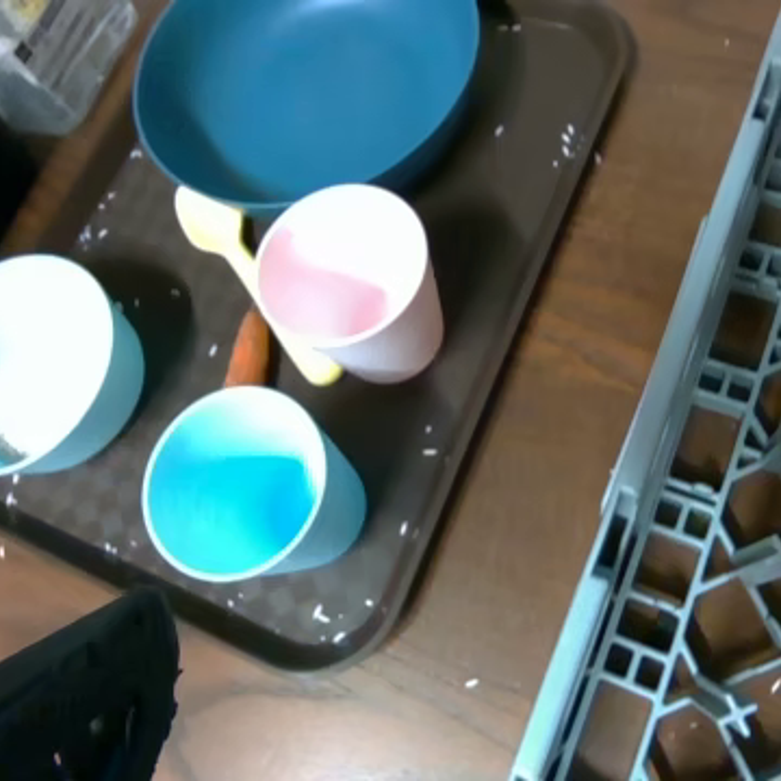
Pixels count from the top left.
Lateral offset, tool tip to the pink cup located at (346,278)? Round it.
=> 8cm left.
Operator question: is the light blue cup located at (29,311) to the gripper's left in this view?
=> Yes.
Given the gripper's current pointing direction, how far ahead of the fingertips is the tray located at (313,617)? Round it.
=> 19cm more.
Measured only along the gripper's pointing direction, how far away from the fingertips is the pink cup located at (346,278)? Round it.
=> Approximately 27cm.
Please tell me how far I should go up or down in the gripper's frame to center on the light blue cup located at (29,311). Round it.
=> You'd move 5cm down.
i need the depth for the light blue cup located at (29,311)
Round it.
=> I'd estimate 39cm.
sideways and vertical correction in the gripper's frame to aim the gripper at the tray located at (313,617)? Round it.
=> It's 9cm left and 17cm down in the gripper's frame.
